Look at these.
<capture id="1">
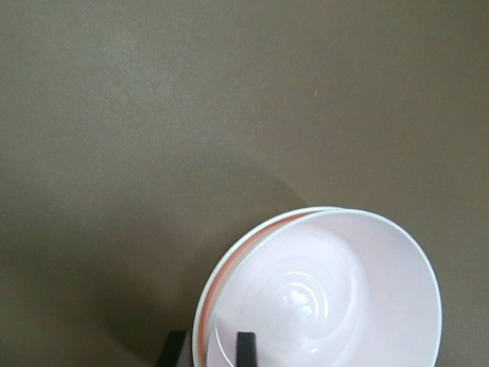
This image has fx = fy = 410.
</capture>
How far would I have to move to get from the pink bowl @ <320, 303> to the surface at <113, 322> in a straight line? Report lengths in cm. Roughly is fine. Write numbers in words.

eleven centimetres

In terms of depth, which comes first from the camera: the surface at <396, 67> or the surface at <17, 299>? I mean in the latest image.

the surface at <17, 299>

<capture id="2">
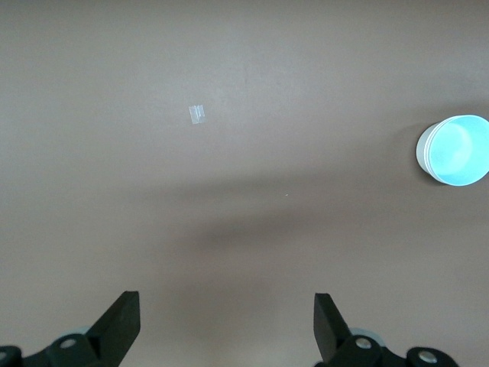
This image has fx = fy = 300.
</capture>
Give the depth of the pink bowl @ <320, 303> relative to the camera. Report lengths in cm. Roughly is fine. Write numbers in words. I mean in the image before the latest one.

twenty-one centimetres

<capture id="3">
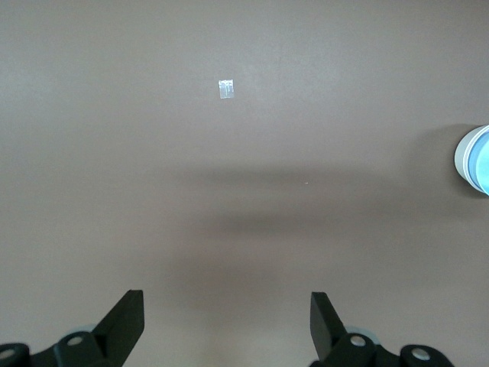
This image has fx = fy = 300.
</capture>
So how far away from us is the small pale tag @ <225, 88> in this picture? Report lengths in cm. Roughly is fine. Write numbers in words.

fifty-one centimetres

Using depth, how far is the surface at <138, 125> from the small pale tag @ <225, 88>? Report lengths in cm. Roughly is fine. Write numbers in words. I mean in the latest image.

seventeen centimetres

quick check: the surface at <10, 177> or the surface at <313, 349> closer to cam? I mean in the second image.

the surface at <10, 177>

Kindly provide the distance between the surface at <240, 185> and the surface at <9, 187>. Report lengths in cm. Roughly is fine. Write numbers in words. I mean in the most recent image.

forty-seven centimetres

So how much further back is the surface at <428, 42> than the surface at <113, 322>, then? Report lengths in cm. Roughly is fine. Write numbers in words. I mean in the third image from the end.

four centimetres

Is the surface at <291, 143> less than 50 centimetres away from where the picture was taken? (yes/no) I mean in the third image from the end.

yes

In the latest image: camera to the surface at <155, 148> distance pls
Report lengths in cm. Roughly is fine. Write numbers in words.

fifty-five centimetres

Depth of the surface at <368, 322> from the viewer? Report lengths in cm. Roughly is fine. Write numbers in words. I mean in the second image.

sixty-one centimetres

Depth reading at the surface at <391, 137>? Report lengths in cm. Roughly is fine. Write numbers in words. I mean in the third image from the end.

twenty-four centimetres

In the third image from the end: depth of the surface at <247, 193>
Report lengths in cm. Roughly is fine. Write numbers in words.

twenty-two centimetres

